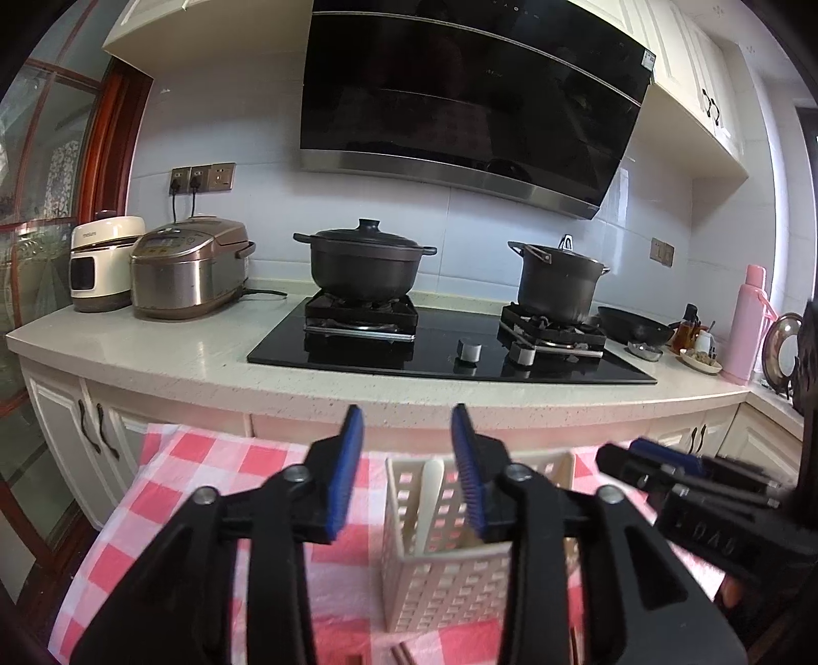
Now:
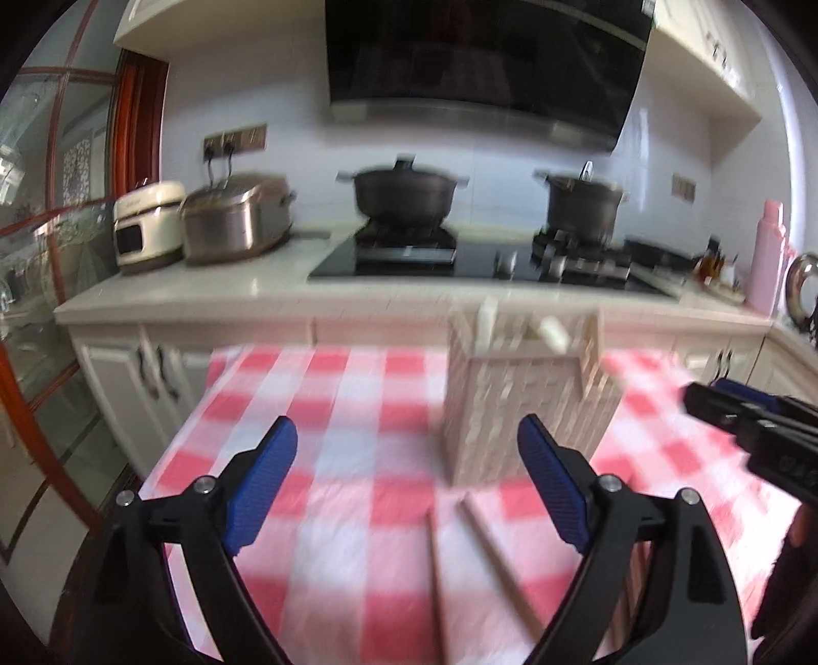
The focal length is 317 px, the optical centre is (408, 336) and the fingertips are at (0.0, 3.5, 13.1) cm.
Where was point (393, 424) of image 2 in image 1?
[330, 549]
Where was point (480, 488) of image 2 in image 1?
[420, 634]
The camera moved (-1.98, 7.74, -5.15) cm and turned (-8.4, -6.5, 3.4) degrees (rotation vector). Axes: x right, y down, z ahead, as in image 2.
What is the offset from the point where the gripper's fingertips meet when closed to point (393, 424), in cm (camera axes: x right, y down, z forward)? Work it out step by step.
Same point in image 1: (330, 549)
Lens distortion: too large to triangulate
Depth ~ 34.0 cm
Right of the camera ~ -1.6 cm
Down from the camera ~ 9.7 cm
Offset = (right, down, depth) - fingertips = (-1.6, 9.7, 34.0) - (0.0, 3.5, 13.1) = (-1.6, 6.2, 20.9) cm
Between the fingers? no
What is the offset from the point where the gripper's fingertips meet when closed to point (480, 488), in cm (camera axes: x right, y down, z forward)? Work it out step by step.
Same point in image 1: (420, 634)
Lens distortion: too large to triangulate
Depth ~ 25.7 cm
Right of the camera ~ 6.6 cm
Down from the camera ~ 13.7 cm
Offset = (right, down, depth) - fingertips = (6.6, 13.7, 25.7) - (0.0, 3.5, 13.1) = (6.6, 10.2, 12.6) cm
Between the fingers? no
